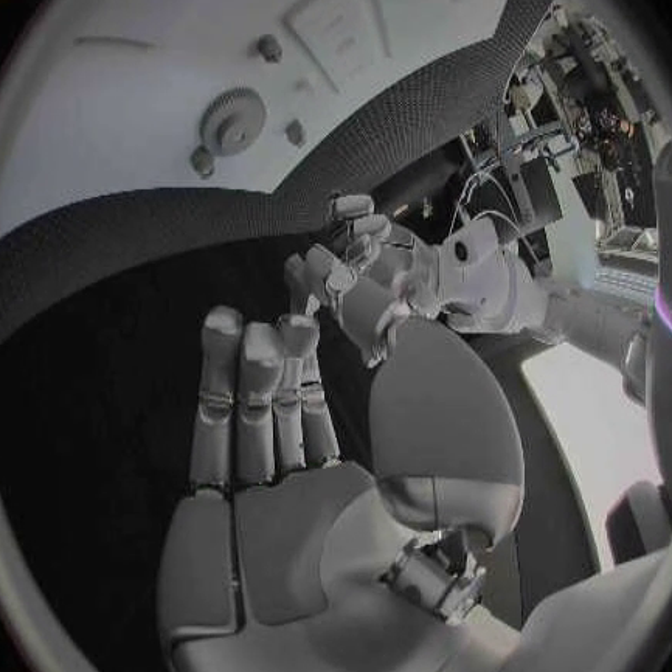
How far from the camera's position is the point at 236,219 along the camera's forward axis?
1.063ft

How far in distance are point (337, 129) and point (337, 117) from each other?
0.036 m

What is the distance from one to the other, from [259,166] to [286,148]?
0.039m

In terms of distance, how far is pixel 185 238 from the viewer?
26.0 centimetres

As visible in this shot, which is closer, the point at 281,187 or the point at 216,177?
the point at 216,177

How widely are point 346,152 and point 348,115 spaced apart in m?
0.113

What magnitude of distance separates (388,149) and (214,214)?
0.373 m

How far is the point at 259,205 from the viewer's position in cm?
33.6

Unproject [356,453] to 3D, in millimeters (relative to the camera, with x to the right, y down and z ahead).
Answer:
(125, 589, 1222)

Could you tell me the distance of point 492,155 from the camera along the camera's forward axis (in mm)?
735

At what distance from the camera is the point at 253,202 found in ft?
1.026

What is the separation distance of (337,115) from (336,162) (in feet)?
0.434

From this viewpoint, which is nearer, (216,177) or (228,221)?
(216,177)

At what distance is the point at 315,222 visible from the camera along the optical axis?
0.637m

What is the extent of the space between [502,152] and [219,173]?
1.262m

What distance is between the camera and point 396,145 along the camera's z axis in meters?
0.385

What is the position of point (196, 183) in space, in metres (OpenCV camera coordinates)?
(-0.155, -0.136, 0.180)

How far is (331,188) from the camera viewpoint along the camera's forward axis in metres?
0.455

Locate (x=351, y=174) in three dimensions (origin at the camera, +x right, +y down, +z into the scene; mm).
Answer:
(35, -301, 434)

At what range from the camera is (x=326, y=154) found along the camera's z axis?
30.3cm
